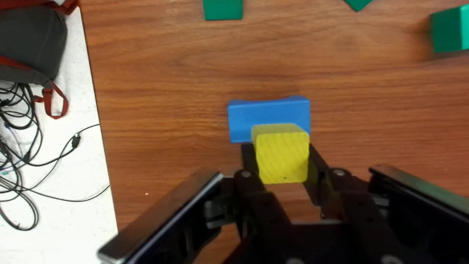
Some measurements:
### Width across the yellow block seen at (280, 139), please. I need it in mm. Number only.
29

